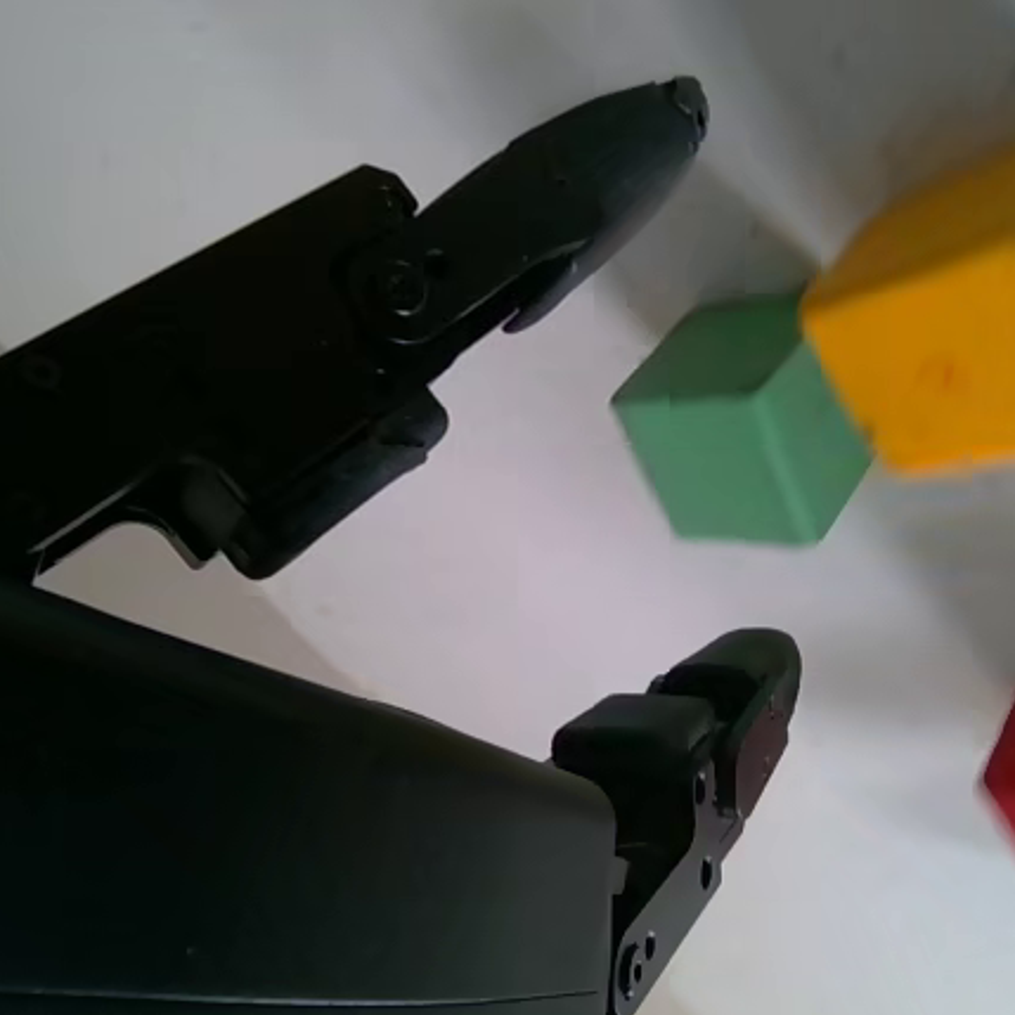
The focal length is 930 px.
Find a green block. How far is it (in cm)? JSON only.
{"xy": [751, 453], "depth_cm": 23.0}
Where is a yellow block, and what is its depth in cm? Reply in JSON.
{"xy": [994, 322], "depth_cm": 16.9}
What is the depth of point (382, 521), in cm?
49.1
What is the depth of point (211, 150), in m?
0.35
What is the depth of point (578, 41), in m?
0.23
